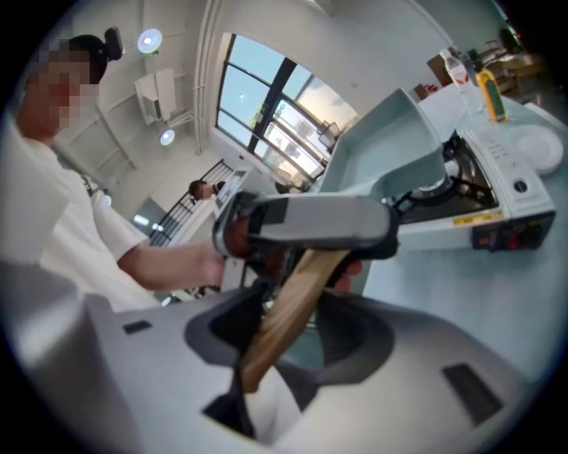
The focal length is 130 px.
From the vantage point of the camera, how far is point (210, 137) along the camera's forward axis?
4707mm

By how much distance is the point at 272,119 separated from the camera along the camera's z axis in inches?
132.79

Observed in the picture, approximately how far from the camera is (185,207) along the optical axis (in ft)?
14.732

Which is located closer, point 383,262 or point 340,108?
point 383,262

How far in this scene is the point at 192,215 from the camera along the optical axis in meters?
4.524

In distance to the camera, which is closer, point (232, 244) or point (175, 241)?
point (232, 244)

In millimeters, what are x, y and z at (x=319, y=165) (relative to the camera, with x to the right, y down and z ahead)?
(999, -1851, 4002)

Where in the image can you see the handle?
(286, 318)

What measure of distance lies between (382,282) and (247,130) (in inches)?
214.03

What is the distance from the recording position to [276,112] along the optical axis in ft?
10.324

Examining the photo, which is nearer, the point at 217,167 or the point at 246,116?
the point at 246,116

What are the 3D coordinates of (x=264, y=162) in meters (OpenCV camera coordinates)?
(-0.946, -2.424, 5.016)

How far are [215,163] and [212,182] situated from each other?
3.238 ft

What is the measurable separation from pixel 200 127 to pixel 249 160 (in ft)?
8.103

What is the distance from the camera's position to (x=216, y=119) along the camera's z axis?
13.668ft

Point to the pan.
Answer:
(391, 141)

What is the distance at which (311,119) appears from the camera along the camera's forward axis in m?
2.909

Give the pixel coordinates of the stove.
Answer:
[484,208]

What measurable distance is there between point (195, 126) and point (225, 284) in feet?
20.279

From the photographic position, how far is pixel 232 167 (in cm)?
569.8
